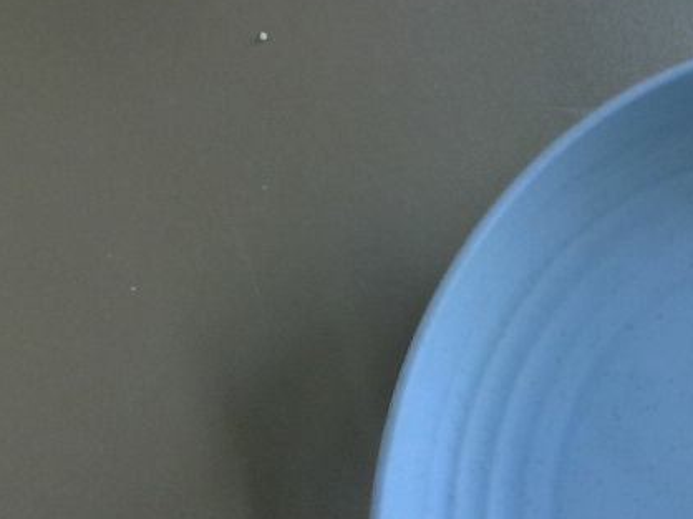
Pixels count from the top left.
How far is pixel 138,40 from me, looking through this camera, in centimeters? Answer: approx. 18.4 centimeters
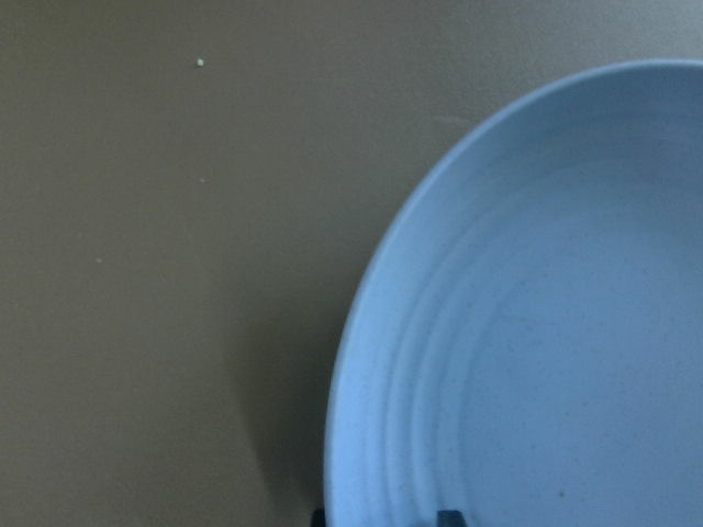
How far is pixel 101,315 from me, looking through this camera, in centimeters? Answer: approx. 14.4 centimeters
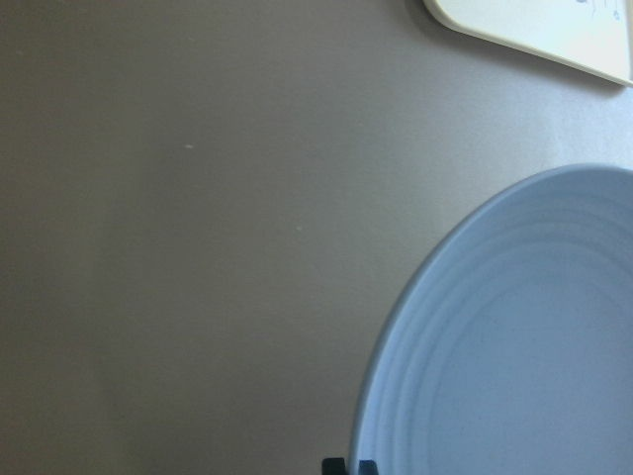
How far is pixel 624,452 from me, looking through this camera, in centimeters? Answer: approx. 21.7 centimeters
